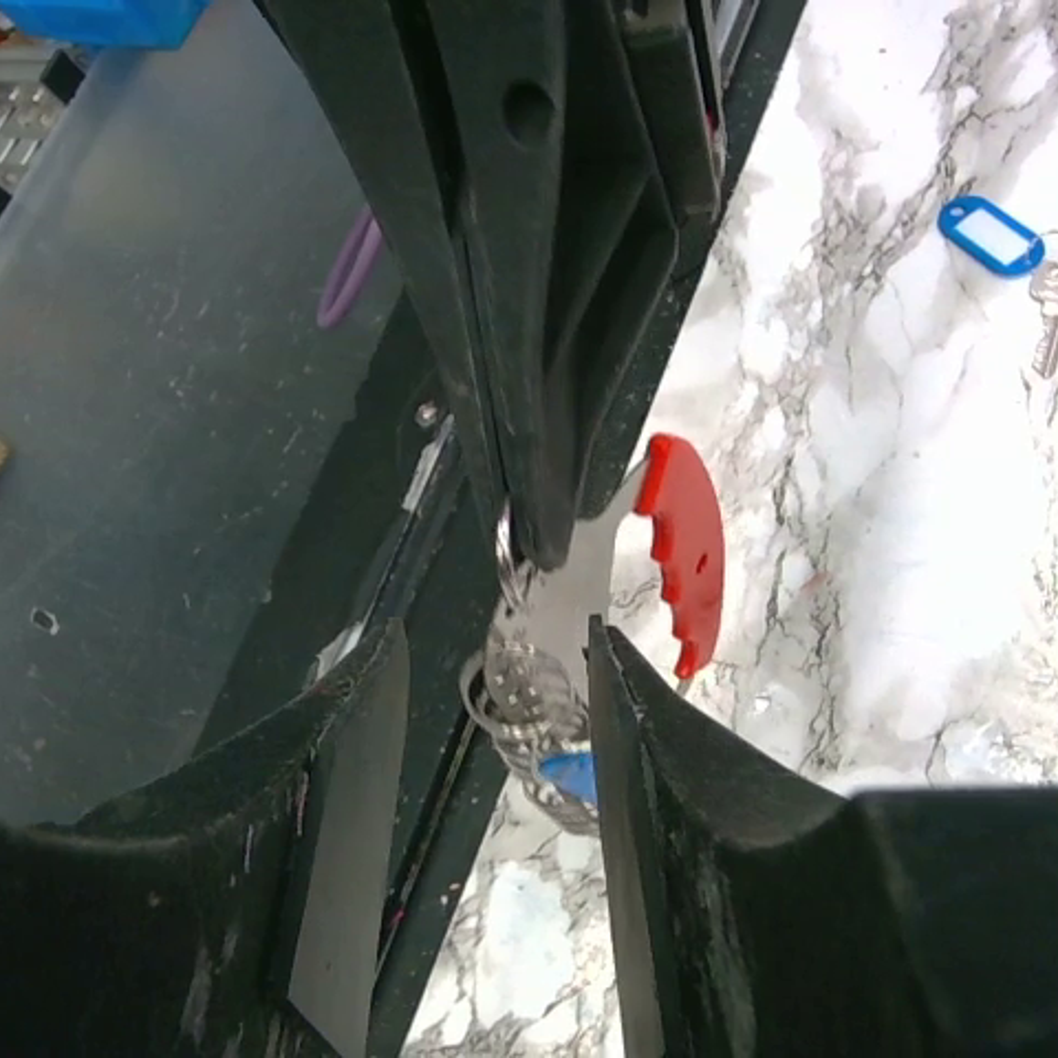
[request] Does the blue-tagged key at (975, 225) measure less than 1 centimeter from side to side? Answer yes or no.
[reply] No.
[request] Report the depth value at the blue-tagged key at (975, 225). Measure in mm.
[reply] Approximately 362 millimeters.
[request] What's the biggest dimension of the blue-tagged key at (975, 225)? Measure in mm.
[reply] Approximately 47 millimeters.
